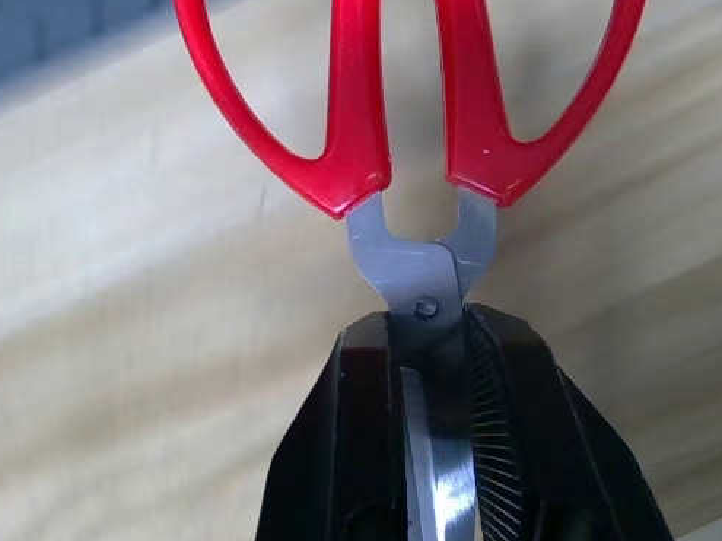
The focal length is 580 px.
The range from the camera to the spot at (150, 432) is 17.7 centimeters.
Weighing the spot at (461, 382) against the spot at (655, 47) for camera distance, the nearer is the spot at (461, 382).
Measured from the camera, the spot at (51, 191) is 22.1 centimeters away.
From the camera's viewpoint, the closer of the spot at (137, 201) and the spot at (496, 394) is the spot at (496, 394).
